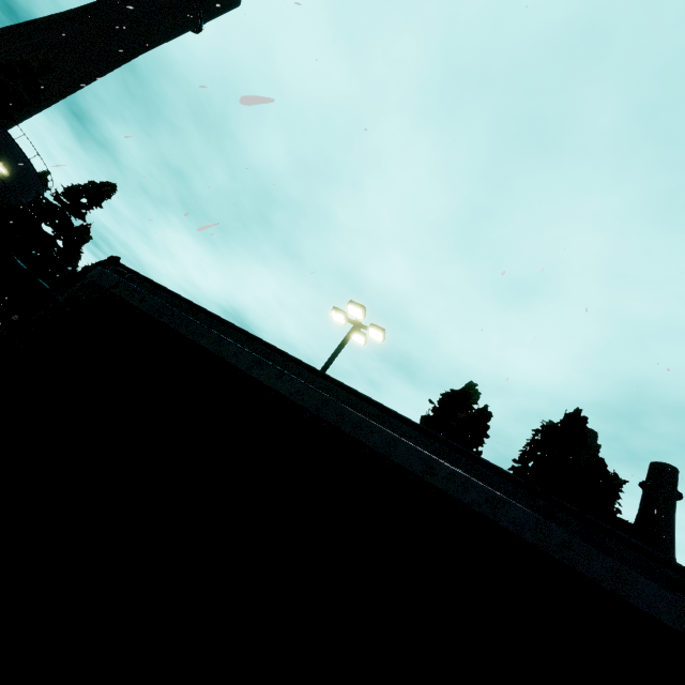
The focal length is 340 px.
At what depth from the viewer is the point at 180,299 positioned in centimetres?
219

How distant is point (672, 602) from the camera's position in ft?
3.72

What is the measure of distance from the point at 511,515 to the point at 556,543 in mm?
163

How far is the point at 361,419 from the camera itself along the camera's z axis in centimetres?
159

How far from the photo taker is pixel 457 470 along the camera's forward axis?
1.43 metres

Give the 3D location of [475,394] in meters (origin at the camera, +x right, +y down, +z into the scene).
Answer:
(9.13, 3.56, 23.47)

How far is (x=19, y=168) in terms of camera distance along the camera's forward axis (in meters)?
33.5

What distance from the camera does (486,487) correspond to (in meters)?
1.38

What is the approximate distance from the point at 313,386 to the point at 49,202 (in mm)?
44449

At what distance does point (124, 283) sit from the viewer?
2.27 meters

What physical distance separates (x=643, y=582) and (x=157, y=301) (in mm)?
2621

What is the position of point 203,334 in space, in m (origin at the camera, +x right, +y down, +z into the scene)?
(-0.79, -0.05, 1.96)

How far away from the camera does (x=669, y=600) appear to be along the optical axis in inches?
44.7

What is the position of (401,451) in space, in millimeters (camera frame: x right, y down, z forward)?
(258, 472, 1489)

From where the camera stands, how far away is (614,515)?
18.0m
